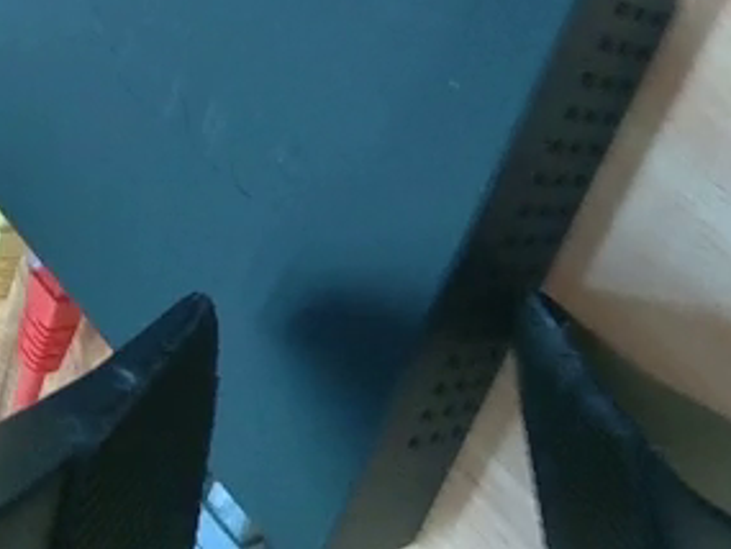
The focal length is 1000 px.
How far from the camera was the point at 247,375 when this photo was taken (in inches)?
6.27

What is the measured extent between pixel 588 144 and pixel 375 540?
70 mm

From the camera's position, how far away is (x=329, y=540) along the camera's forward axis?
150mm

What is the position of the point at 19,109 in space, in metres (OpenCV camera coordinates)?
(-0.072, -0.034, 0.205)

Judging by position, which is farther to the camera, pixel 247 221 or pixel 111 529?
pixel 247 221

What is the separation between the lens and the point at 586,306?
5.75 inches

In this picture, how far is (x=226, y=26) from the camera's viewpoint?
0.158 meters

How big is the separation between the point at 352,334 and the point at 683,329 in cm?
4.6

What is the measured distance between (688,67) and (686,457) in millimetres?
65

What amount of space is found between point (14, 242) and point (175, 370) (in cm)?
13.4

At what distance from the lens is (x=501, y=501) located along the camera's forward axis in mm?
159

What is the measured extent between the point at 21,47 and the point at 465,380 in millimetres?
120

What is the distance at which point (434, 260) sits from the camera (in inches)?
5.20

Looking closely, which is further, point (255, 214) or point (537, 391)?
point (255, 214)

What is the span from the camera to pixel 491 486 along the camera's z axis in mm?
160

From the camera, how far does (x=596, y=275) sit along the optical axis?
14.4cm

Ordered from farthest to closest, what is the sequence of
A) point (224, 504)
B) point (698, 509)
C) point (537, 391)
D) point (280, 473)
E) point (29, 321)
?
point (29, 321)
point (224, 504)
point (280, 473)
point (537, 391)
point (698, 509)

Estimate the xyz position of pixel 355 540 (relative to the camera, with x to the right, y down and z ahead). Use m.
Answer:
(-0.001, 0.040, 0.155)

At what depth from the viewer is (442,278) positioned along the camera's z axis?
0.132 meters

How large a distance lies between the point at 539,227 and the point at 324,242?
31 mm

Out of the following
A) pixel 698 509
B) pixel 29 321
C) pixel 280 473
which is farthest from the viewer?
pixel 29 321

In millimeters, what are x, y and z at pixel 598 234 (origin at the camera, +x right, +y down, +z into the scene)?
(34, -6, 144)

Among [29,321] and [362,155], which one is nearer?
[362,155]
